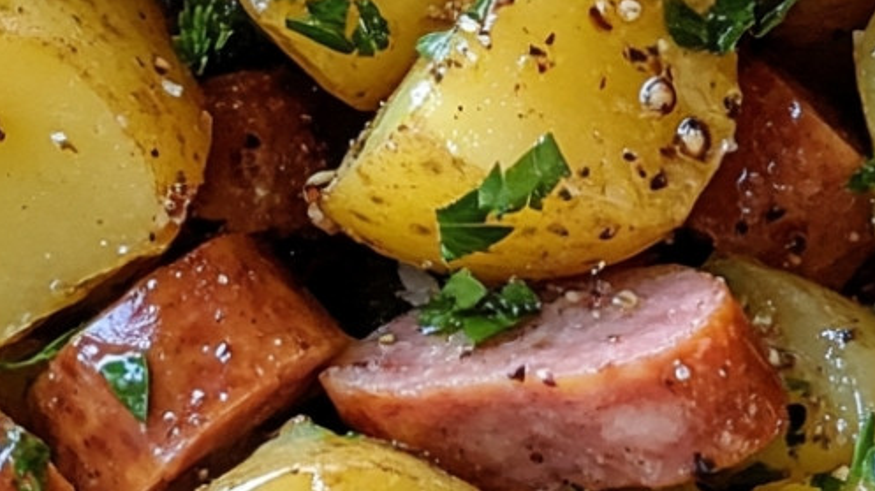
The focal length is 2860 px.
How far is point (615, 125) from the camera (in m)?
0.220
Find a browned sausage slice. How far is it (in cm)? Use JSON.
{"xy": [576, 388], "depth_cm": 21.1}
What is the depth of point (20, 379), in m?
0.223
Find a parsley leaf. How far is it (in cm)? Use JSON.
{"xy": [500, 199], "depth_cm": 21.6}
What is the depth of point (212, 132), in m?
0.229
